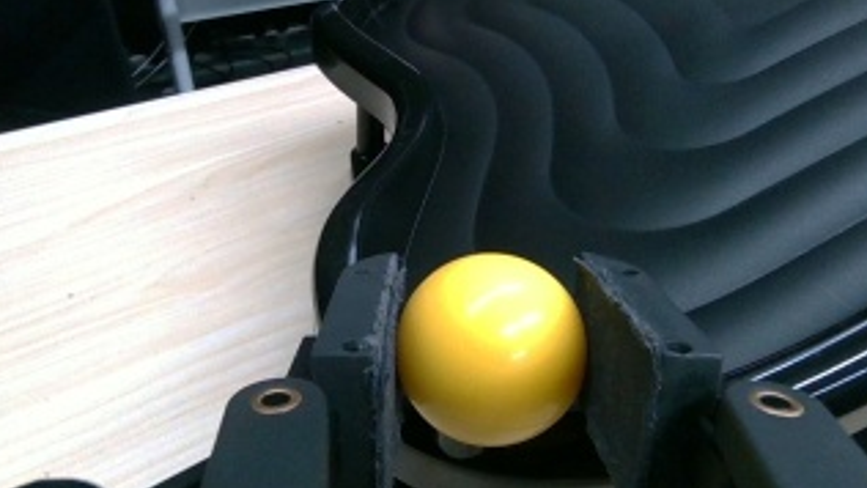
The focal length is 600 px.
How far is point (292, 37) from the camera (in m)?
2.053
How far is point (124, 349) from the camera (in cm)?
25.4
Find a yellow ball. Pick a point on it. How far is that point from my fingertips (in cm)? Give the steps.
Where the fingertips would meet: pixel (487, 303), depth ≈ 11.4 cm
Yellow ball: pixel (489, 355), depth ≈ 8.5 cm
Forward = object depth − fingertip depth = 8.5 − 11.4 = -2.9 cm
Right of the fingertips ≈ -0.2 cm
Down from the fingertips ≈ 0.6 cm
Total distance = √(forward² + right² + down²) = √((-2.9)² + (-0.2)² + 0.6²) = 3.0 cm
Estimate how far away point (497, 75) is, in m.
0.196
